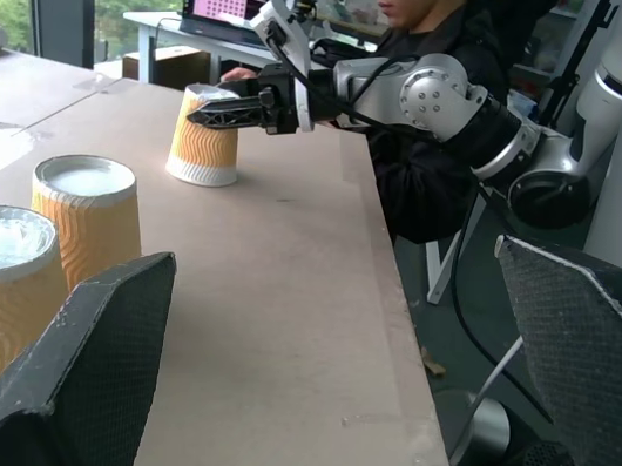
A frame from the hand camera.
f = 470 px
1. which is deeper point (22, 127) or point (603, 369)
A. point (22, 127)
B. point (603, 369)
A
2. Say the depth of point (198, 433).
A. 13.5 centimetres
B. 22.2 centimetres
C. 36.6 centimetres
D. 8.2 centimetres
B
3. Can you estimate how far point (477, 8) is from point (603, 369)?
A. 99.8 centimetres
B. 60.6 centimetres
A
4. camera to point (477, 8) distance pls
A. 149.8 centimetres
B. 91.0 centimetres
B
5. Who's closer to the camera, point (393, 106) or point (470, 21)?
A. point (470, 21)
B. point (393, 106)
B
